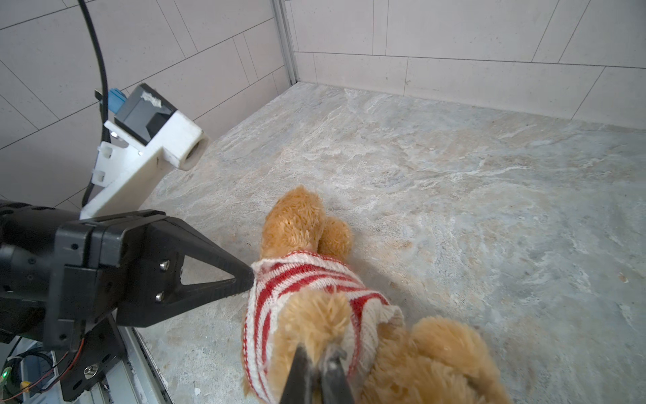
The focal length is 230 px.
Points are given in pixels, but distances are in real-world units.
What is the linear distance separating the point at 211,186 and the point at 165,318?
38.9cm

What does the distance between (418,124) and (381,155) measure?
0.125 metres

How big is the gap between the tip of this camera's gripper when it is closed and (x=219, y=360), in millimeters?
243

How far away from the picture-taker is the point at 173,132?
151 mm

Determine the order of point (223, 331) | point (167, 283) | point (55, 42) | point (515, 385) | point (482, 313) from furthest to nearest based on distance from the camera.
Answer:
1. point (55, 42)
2. point (223, 331)
3. point (482, 313)
4. point (515, 385)
5. point (167, 283)

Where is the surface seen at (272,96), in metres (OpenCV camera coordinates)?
(-0.136, -0.395, 0.795)

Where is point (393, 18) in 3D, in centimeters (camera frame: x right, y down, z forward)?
(19.1, -43.1, 52.5)

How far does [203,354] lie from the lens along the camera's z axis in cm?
28.7

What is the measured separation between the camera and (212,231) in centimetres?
41.7

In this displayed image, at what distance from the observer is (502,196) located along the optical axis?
0.342m

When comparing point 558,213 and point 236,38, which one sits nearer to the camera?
point 558,213

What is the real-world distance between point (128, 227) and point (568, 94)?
680 millimetres

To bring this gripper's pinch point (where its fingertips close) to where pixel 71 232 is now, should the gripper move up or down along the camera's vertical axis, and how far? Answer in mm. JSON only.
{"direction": "up", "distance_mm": 44}

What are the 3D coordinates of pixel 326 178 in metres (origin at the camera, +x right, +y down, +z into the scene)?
(0.030, -0.070, 0.445)

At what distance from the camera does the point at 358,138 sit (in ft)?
1.655

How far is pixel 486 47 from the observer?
1.487 ft

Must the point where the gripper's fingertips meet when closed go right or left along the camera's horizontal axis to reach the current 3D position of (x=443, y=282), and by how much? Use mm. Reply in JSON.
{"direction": "right", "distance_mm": 167}

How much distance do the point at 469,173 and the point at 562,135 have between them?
183mm

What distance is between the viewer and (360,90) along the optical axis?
648 millimetres

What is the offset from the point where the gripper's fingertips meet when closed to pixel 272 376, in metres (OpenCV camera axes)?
(-0.015, 0.013, 0.003)

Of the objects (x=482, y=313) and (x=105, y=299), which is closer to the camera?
(x=105, y=299)

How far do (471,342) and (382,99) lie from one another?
0.599 m

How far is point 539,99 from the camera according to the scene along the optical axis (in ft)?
1.462

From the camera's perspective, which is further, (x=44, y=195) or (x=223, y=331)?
(x=44, y=195)

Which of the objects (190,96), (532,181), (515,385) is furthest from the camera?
(190,96)

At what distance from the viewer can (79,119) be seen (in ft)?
1.574

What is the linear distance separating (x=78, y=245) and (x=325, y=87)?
28.58 inches
